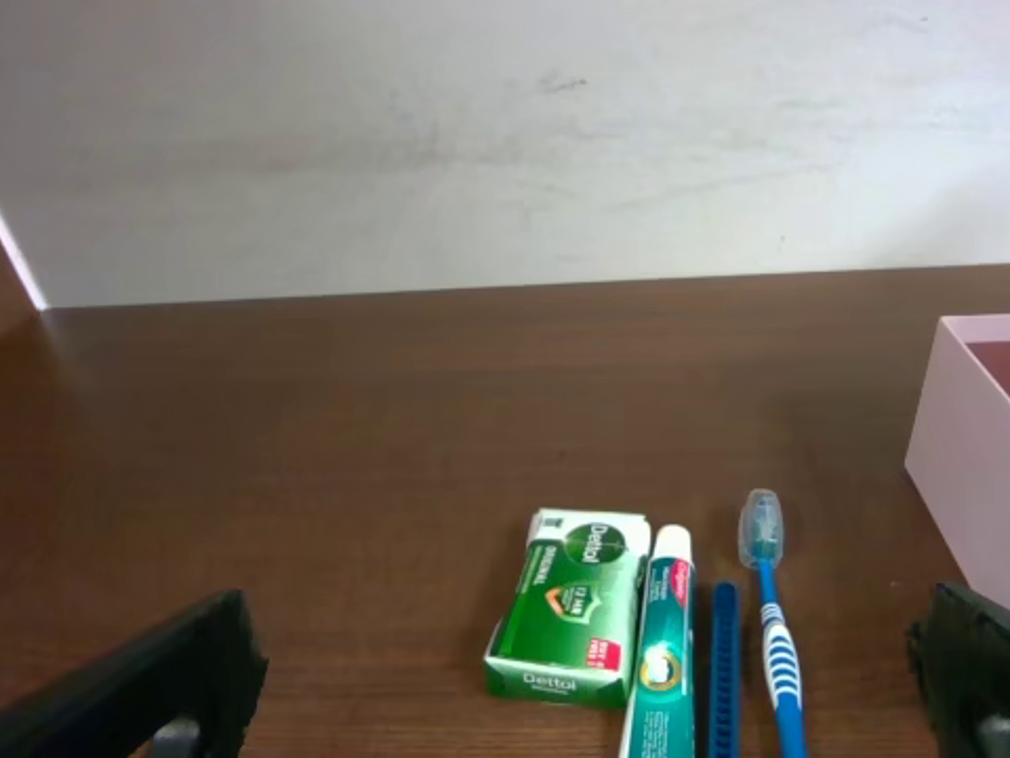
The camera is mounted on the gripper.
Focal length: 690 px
Q1. Estimate the green Dettol soap box at pixel (564, 634)'s real width, not how big it looks in the image.
A. 0.032 metres
B. 0.051 metres
A1. B. 0.051 metres

Q2. From the camera, how far is the blue-and-white plastic toothbrush at pixel (762, 516)?
A. 0.325 metres
B. 0.177 metres
A2. A. 0.325 metres

Q3. What size is the green Dettol soap box at pixel (564, 634) along its longest edge?
A. 0.038 metres
B. 0.018 metres
C. 0.084 metres
A3. C. 0.084 metres

Q4. dist the toothpaste tube at pixel (659, 725) to the green Dettol soap box at pixel (564, 634)?
A. 0.081 metres
B. 0.048 metres
A4. B. 0.048 metres

